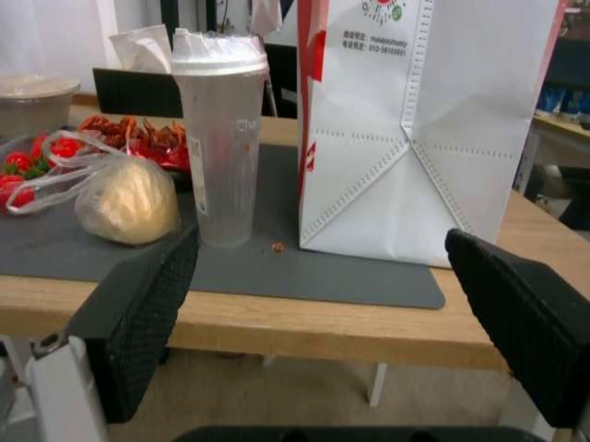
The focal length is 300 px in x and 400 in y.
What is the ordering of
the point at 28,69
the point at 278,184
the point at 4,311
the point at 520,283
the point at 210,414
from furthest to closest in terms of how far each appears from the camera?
the point at 210,414, the point at 28,69, the point at 278,184, the point at 4,311, the point at 520,283

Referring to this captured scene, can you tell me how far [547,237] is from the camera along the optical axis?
40.1 centimetres

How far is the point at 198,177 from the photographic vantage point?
29.2cm

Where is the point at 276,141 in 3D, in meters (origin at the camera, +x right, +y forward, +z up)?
(-0.045, 0.654, 0.133)

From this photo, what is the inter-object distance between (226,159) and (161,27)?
58.9 centimetres

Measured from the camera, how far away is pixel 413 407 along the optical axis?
113.6 cm

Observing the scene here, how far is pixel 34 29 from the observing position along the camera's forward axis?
0.776 metres

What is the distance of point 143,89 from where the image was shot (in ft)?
2.377

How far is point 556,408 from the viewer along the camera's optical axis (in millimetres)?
73

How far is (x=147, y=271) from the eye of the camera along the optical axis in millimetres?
87

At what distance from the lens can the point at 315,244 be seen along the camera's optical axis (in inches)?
12.79

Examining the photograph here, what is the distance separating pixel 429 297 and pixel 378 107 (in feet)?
0.470

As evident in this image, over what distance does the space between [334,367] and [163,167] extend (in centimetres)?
104.8

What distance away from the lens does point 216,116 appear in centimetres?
26.4

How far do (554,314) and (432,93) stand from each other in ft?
0.780

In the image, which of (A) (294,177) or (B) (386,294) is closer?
(B) (386,294)

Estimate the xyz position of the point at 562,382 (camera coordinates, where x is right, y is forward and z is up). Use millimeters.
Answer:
(63, 71, -28)

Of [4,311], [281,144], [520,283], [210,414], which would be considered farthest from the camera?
[210,414]

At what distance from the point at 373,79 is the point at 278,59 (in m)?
2.591

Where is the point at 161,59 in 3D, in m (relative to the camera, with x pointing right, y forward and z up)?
(-0.339, 0.739, 0.305)

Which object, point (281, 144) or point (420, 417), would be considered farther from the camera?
point (420, 417)

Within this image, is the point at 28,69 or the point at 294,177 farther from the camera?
the point at 28,69

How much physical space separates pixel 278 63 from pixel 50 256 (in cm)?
261.6
